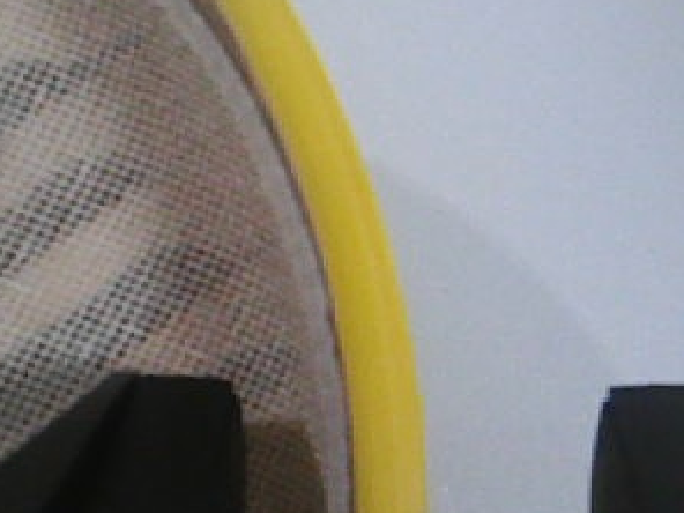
closest between the surface at (144,142) and the surface at (558,497) - The surface at (144,142).
closest between the surface at (502,343) and the surface at (179,183) - The surface at (179,183).
the surface at (601,250) depth (from camera) - 23.5 cm.
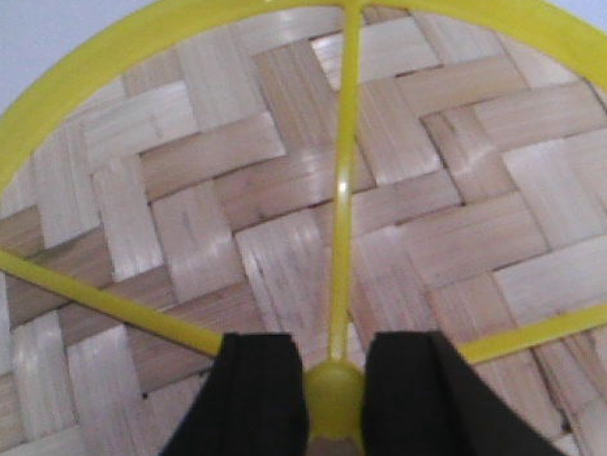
closest between the surface at (507,438) and the surface at (252,192) - The surface at (507,438).
the surface at (339,170) depth (from camera) - 14.6 cm.
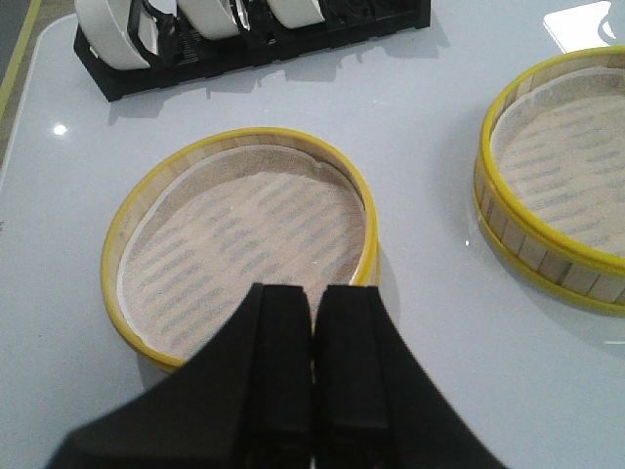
closest between the surface at (218,420) and the surface at (107,327) - The surface at (218,420).
the surface at (94,61) depth (from camera) - 55.2 cm.
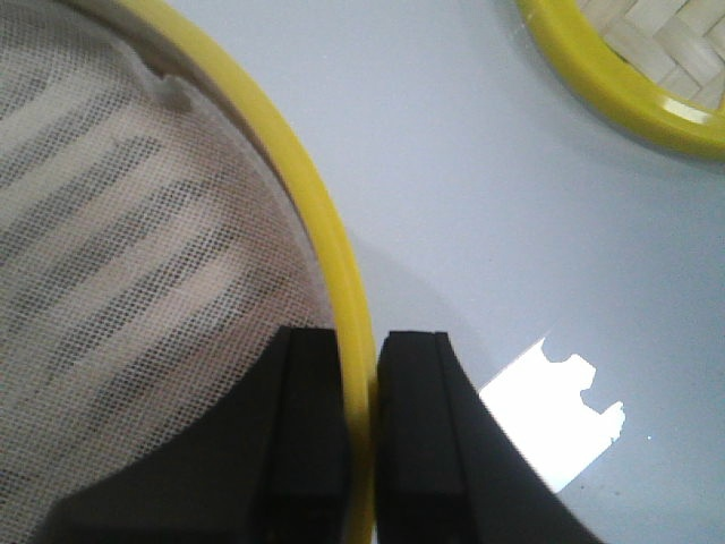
closest between the surface at (113,255) and the surface at (553,362) - The surface at (113,255).
the surface at (161,266) depth (from camera) - 15.2 cm.
